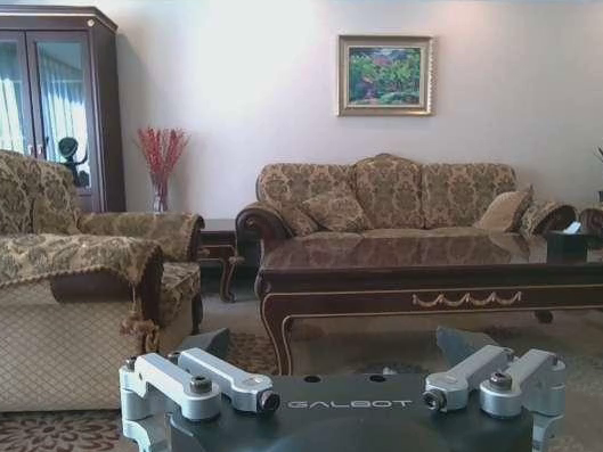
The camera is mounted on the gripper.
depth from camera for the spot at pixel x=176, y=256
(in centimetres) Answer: 225.6 centimetres
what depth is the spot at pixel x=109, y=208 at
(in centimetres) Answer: 345.2 centimetres
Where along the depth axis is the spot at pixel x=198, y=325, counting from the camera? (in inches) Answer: 102.6 inches
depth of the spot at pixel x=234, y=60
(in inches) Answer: 144.8 inches
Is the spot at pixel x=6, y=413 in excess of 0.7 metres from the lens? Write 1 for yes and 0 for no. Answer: 1
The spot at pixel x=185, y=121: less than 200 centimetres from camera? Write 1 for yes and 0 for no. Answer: 0
